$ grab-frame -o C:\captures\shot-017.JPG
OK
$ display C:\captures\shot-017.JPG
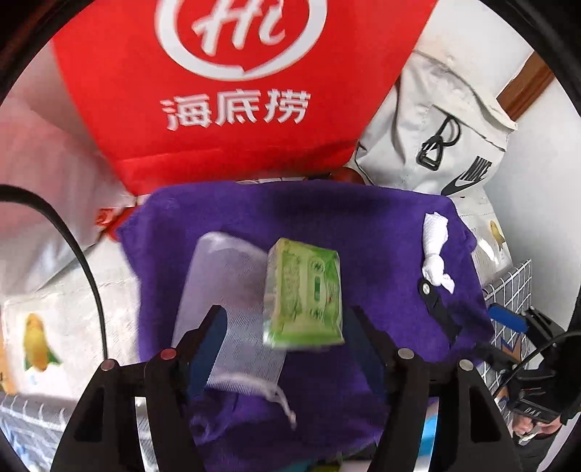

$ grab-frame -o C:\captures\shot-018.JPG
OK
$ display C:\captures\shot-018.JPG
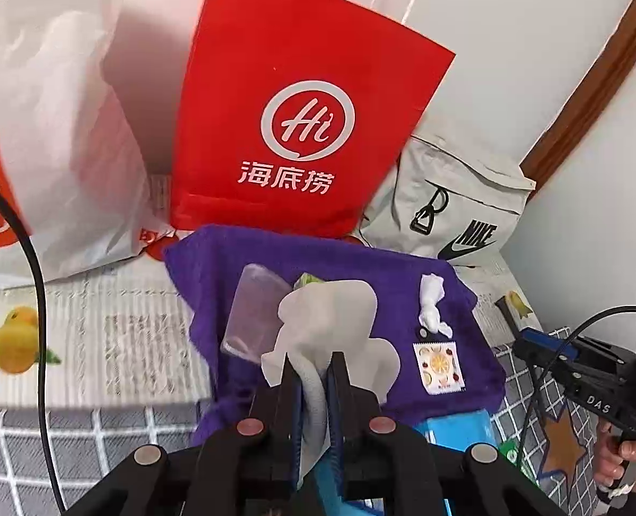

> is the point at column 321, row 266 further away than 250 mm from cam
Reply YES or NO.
YES
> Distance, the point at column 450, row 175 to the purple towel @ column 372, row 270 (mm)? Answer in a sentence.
A straight line from the point at column 450, row 175 to the purple towel @ column 372, row 270 would be 161 mm long.
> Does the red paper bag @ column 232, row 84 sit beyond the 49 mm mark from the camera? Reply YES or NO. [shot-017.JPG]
YES
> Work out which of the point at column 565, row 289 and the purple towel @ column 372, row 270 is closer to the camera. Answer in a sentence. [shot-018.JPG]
Depth-wise, of the point at column 565, row 289 and the purple towel @ column 372, row 270, the nearer is the purple towel @ column 372, row 270.
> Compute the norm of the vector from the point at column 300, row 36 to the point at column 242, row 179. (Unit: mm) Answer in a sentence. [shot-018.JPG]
Between the point at column 300, row 36 and the point at column 242, row 179, the distance is 150 mm.
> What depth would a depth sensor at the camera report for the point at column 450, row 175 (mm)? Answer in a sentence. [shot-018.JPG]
Seen from the camera, the point at column 450, row 175 lies at a depth of 391 mm.
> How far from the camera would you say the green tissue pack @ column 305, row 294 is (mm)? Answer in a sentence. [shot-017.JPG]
The scene depth at the green tissue pack @ column 305, row 294 is 144 mm.
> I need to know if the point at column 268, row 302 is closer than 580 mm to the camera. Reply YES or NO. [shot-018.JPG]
YES
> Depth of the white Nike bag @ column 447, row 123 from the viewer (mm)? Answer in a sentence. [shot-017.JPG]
The range from the camera to the white Nike bag @ column 447, row 123 is 152 mm.
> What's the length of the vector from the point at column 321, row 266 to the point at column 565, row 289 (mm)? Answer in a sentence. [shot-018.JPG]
The estimated distance from the point at column 565, row 289 to the point at column 321, row 266 is 634 mm.
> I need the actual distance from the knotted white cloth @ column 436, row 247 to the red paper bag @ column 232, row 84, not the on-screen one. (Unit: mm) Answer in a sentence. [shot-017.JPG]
A string stretched from the knotted white cloth @ column 436, row 247 to the red paper bag @ column 232, row 84 would measure 245 mm.
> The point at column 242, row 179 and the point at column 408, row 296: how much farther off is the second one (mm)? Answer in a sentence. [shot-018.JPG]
The depth gap between the point at column 242, row 179 and the farther point at column 408, row 296 is 101 mm.
